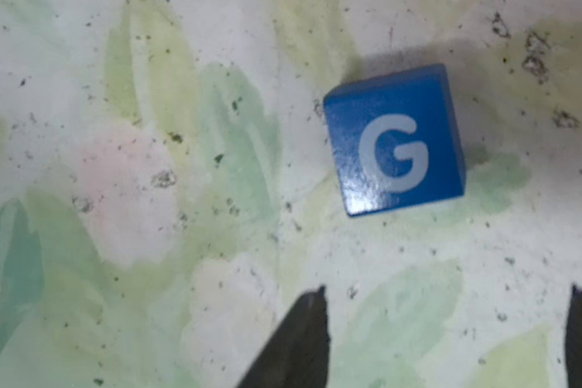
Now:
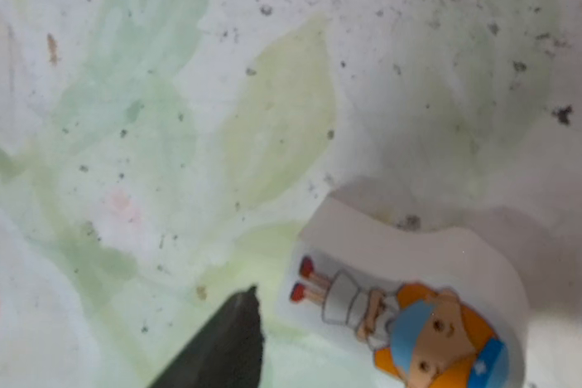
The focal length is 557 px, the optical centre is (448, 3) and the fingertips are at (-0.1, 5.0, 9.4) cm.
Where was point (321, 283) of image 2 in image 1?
out of view
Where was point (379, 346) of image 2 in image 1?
out of view
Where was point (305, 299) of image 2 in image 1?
out of view
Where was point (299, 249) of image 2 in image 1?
out of view
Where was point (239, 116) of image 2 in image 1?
out of view
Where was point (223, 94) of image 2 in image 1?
[456, 377]
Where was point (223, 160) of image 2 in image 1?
out of view
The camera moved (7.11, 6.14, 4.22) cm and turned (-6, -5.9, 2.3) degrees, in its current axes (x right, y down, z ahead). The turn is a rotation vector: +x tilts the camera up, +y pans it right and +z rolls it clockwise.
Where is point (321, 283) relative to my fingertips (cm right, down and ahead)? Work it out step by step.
Same point in image 1: out of view, so can't triangulate
Depth: about 10.7 cm
Right of the camera: about -2.4 cm
Down from the camera: about 5.0 cm
Offset = (right, down, depth) - fingertips = (-2.4, 5.0, 10.7) - (-0.1, 5.0, 9.4) = (-2.3, 0.0, 1.3) cm
Is that point where the fingertips would close? maybe
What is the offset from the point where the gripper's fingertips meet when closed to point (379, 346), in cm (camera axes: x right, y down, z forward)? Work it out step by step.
Same point in image 1: out of view, so can't triangulate
Depth: about 10.7 cm
Right of the camera: about -1.3 cm
Down from the camera: about 6.1 cm
Offset = (right, down, depth) - fingertips = (-1.3, 6.1, 10.7) - (-0.1, 5.0, 9.4) = (-1.2, 1.1, 1.3) cm
Is that point where the fingertips would close? maybe
